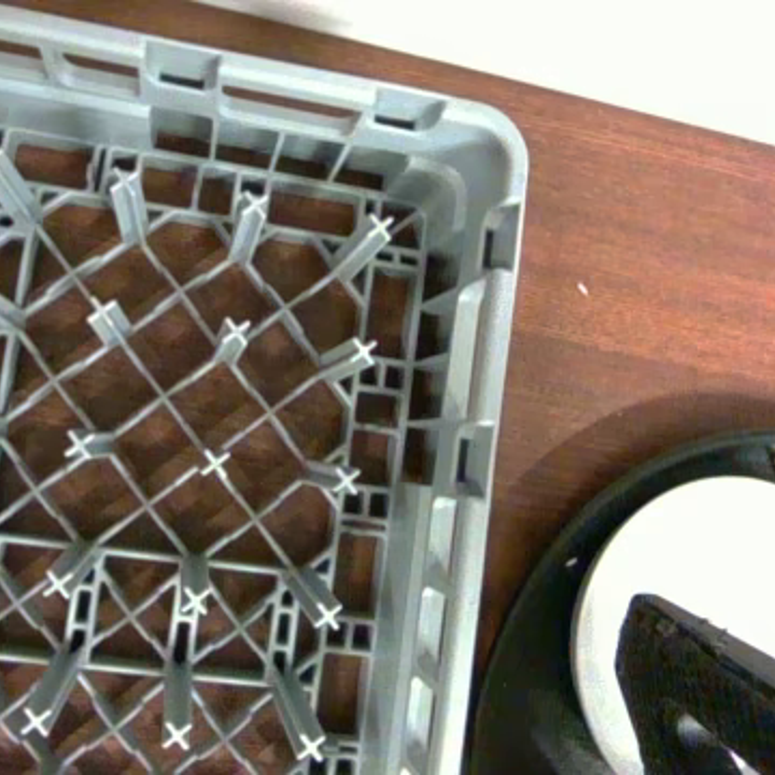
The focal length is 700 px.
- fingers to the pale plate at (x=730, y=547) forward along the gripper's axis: 24.3 centimeters
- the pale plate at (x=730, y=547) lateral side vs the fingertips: right
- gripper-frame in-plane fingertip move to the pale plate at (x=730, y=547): right: 25.2 centimeters, down: 18.2 centimeters
